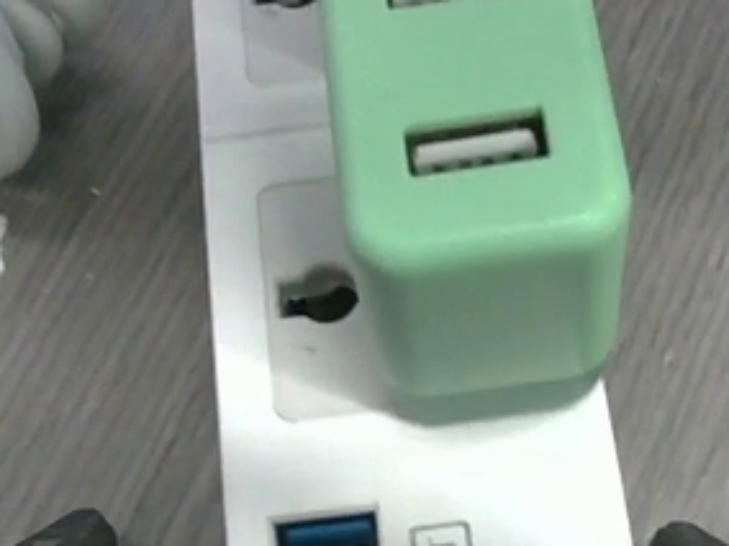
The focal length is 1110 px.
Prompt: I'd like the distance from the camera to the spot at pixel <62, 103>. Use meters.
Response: 0.199 m

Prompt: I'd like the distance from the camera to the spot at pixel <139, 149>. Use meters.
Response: 0.194 m

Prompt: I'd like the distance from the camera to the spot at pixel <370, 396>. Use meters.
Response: 0.138 m

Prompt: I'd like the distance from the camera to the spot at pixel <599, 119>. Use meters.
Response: 0.098 m

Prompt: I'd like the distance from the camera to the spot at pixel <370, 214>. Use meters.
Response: 0.097 m

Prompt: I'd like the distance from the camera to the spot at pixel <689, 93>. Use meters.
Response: 0.188 m

